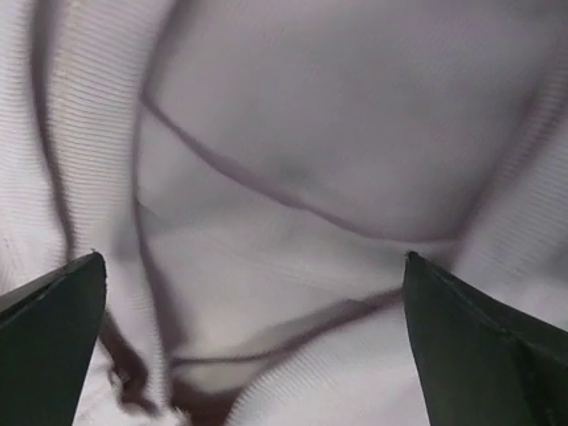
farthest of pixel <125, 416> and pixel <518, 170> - Pixel <125, 416>
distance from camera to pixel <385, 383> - 0.184m
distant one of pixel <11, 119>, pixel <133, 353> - Pixel <133, 353>
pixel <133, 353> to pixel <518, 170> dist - 0.139m
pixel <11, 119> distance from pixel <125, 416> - 0.110m
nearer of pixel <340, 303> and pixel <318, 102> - Pixel <318, 102>
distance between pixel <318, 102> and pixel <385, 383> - 0.102m
